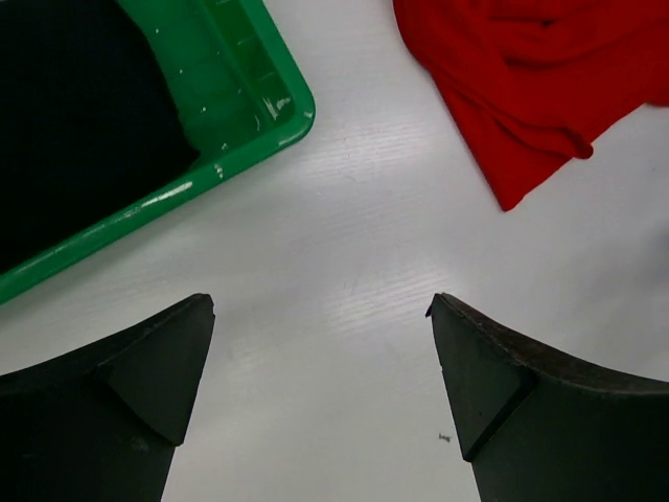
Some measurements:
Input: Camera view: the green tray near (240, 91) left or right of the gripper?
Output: left
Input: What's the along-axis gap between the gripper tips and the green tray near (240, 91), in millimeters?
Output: 162 millimeters
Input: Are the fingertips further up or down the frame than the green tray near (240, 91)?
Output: down
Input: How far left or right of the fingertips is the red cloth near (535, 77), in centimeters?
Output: right 15.6 centimeters
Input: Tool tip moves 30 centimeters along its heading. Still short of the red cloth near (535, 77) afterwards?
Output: no
